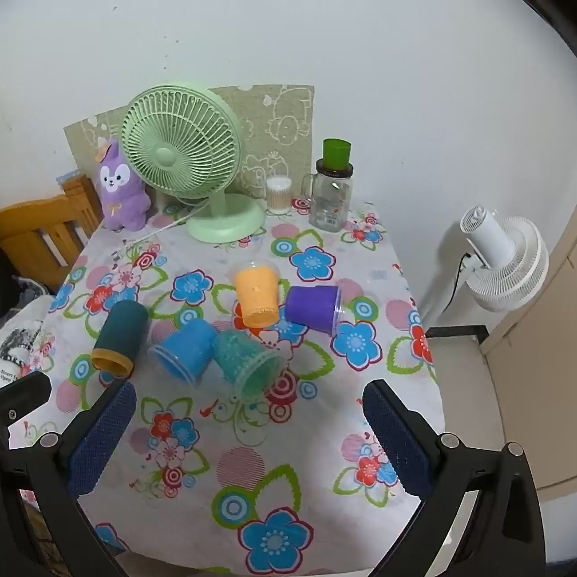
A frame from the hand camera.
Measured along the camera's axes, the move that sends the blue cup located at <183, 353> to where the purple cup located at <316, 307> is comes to 17 centimetres to the right, 6 centimetres up and 4 centimetres forward.
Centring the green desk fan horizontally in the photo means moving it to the right.
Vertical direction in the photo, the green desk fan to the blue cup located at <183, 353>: down.
